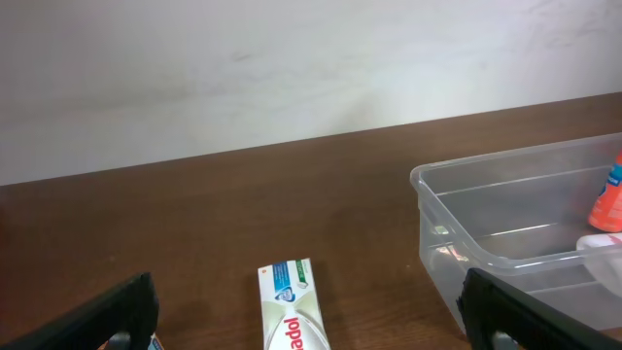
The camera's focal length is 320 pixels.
Which one is farther, camera-wise: pixel (253,51) or pixel (158,257)? Answer: pixel (253,51)
Checking: how far is pixel (356,107) from my camera right now? Answer: approx. 60.3 cm
How far into the scene is pixel (397,142), counting from the camera? Answer: approx. 56.5 cm
